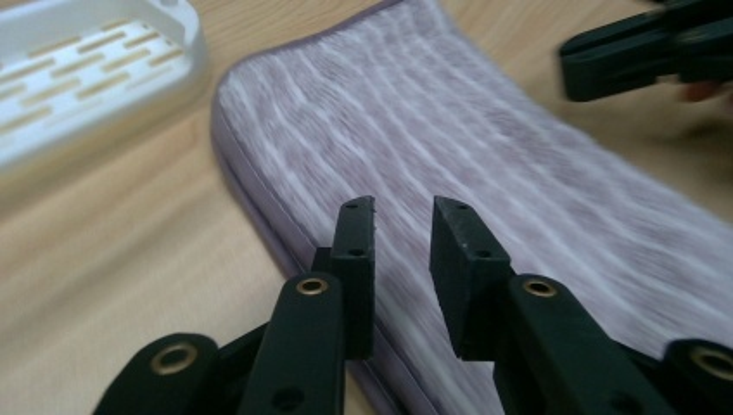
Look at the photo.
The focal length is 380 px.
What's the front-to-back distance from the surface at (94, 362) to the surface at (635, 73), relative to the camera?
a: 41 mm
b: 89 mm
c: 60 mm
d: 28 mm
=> c
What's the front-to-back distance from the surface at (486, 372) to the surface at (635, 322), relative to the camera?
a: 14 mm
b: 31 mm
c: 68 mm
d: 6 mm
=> b
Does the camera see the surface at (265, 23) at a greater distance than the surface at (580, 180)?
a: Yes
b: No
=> a
